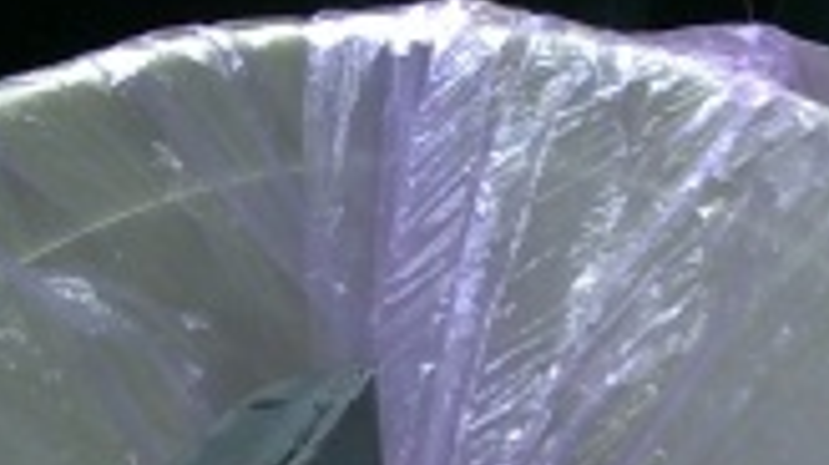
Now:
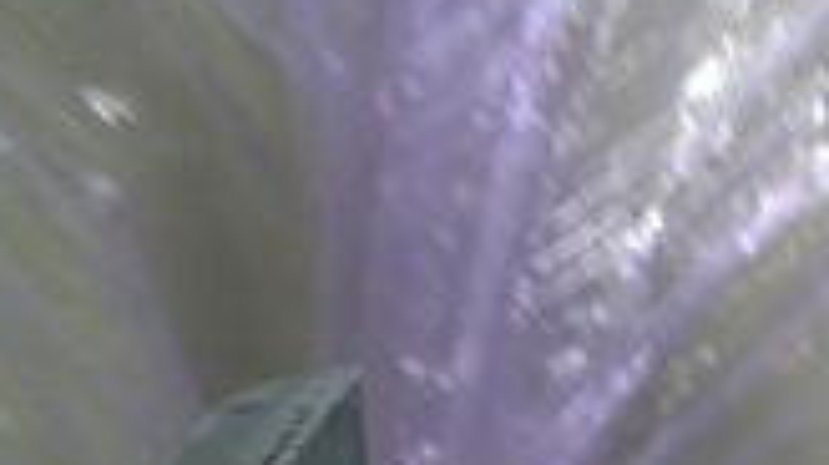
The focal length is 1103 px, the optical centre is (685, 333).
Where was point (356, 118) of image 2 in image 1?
[356, 325]
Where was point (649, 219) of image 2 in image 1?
[549, 371]
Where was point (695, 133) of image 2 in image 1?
[578, 312]
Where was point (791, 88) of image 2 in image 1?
[638, 277]
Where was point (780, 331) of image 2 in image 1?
[640, 435]
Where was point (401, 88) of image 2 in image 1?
[384, 304]
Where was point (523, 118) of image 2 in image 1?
[463, 307]
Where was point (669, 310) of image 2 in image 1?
[565, 432]
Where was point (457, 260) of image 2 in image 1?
[423, 415]
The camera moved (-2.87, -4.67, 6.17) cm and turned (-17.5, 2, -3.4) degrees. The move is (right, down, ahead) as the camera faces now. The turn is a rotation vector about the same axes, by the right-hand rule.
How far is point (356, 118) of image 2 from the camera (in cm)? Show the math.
Same point in image 1: (356, 325)
Lens distortion: small
With the camera's turn undone = (356, 325) rotated by (17.5, -2, 3.4) degrees = (306, -48)
Parallax in y = -48 - 118 = -166 px
Pixels from centre = -48 - 333 = -381 px
Depth = (focal length · move down - pixels from centre · move ahead) / parallax = (1103 · (-4.67) - (-381) · 6.17) / (-166) = (-5151.01 - (-2350.77)) / (-166) = -2800.24 / (-166) = 16.9 cm
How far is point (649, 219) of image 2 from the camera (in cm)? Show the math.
Same point in image 1: (549, 371)
Lens distortion: small
With the camera's turn undone = (549, 371) rotated by (17.5, -2, 3.4) degrees = (512, 16)
Parallax in y = 16 - 219 = -203 px
Pixels from centre = 16 - 333 = -317 px
Depth = (focal length · move down - pixels from centre · move ahead) / parallax = (1103 · (-4.67) - (-317) · 6.17) / (-203) = (-5151.01 - (-1955.89)) / (-203) = -3195.12 / (-203) = 15.7 cm
